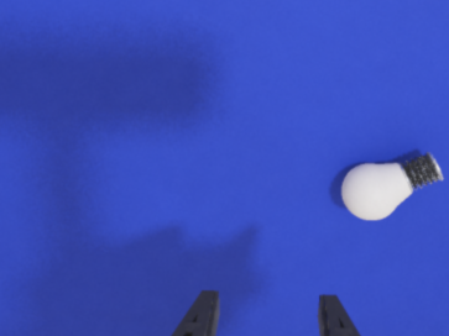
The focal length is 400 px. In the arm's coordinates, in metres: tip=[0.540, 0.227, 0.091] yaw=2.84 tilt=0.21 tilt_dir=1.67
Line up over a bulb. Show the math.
Bulb: pixel (386, 185)
Where the gripper would land: (259, 151)
Offset right in the picture ≈ 0.051 m
Offset up in the picture ≈ -0.004 m
Picture right, in the arm's axes = (cos(yaw), sin(yaw)) = (cos(2.84), sin(2.84)) = (-0.955, 0.297)
Picture up, in the arm's axes = (-sin(yaw), cos(yaw)) = (-0.297, -0.955)
Move = offset right * picture right + offset up * picture up = 0.051 * (-0.955, 0.297) + (-0.004) * (-0.297, -0.955) = (-0.048, 0.019) m
New position = tip + move = (0.540, 0.227) + (-0.048, 0.019) = (0.492, 0.246) m
Length of the move = sqrt((-0.048)^2 + 0.019^2) = 0.052 m
Lined up before moving (within 0.02 m)? 0.052 >= 0.02, so no
